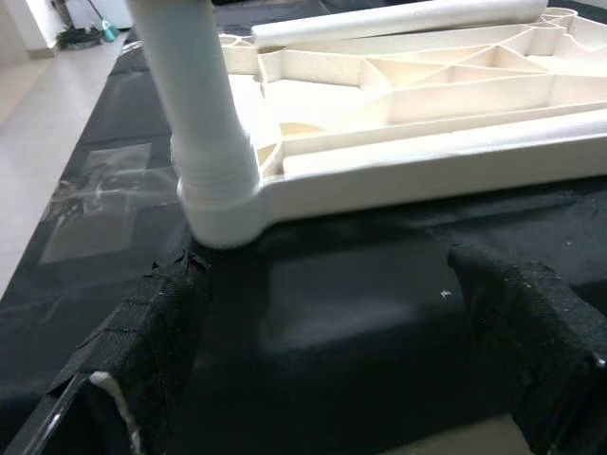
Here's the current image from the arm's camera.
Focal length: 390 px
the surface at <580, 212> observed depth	193 mm.
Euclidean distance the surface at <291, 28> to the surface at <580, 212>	263 mm.
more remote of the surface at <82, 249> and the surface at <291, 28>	The surface at <291, 28>.
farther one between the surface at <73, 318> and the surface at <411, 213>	The surface at <411, 213>.
